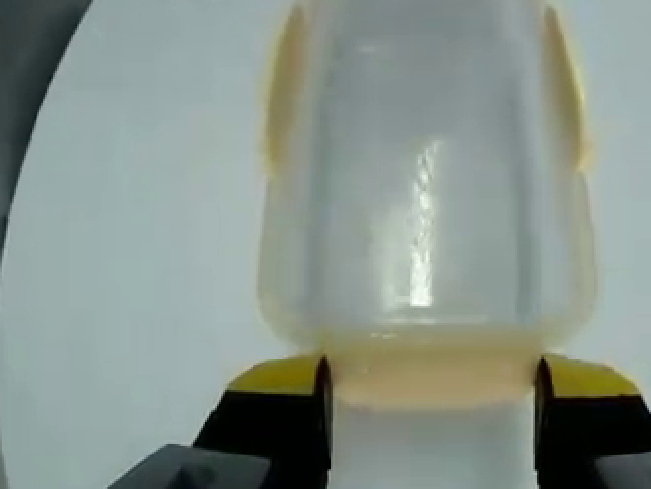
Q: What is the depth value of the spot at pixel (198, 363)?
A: Measured from the camera, the spot at pixel (198, 363) is 20.1 centimetres away.
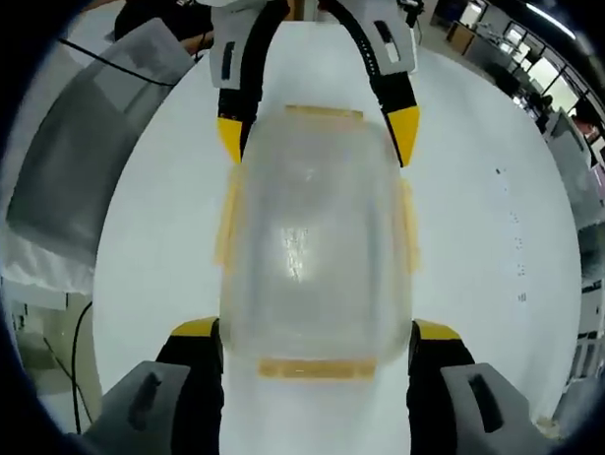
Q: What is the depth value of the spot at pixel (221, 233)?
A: Measured from the camera, the spot at pixel (221, 233) is 18.6 centimetres away.
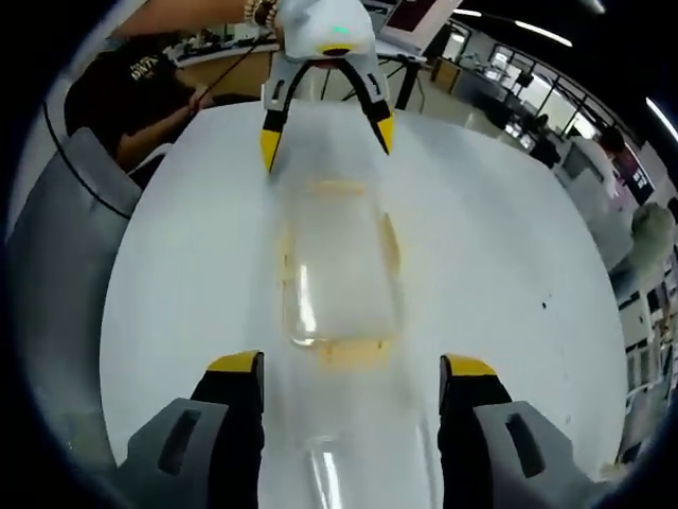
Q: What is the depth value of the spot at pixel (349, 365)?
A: Measured from the camera, the spot at pixel (349, 365) is 17.1 centimetres away.
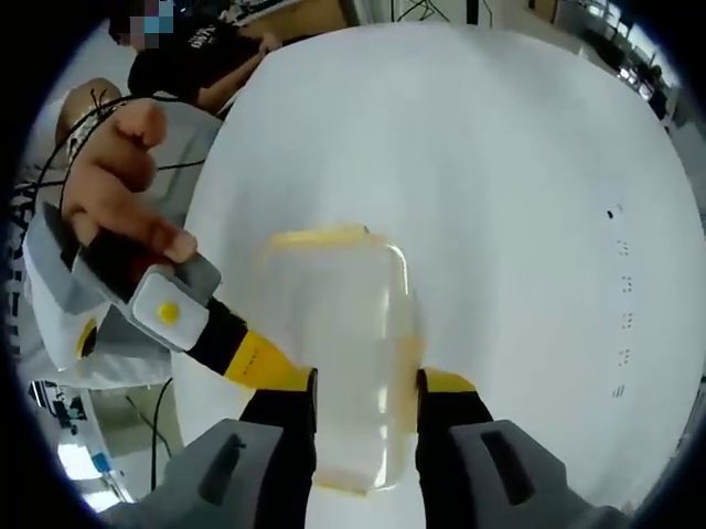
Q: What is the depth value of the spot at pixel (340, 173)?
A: Measured from the camera, the spot at pixel (340, 173) is 22.9 centimetres away.
